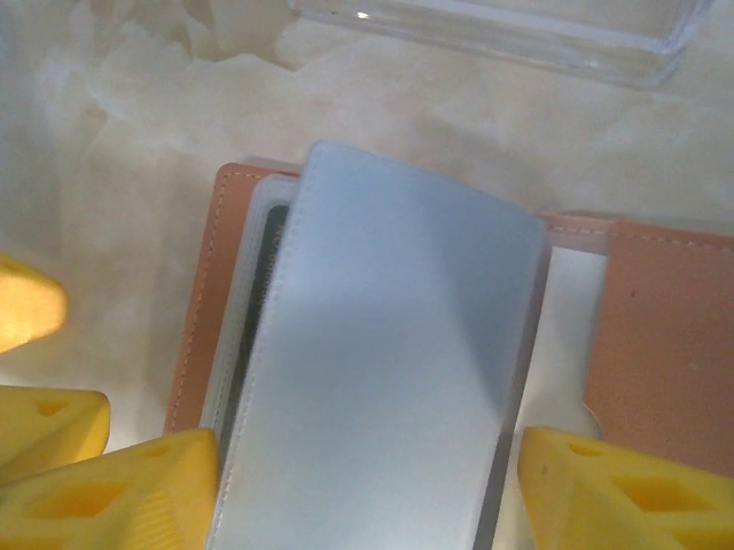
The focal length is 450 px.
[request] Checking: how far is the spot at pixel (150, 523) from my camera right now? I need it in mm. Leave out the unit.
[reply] 66
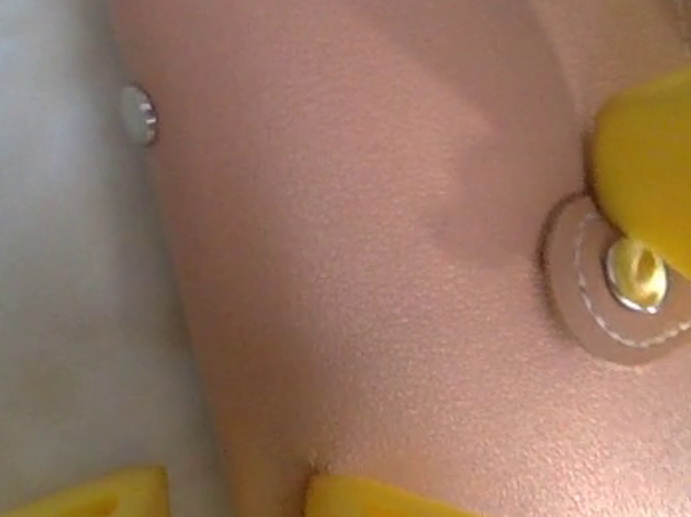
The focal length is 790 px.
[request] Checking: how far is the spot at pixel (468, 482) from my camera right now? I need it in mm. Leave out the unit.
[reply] 99
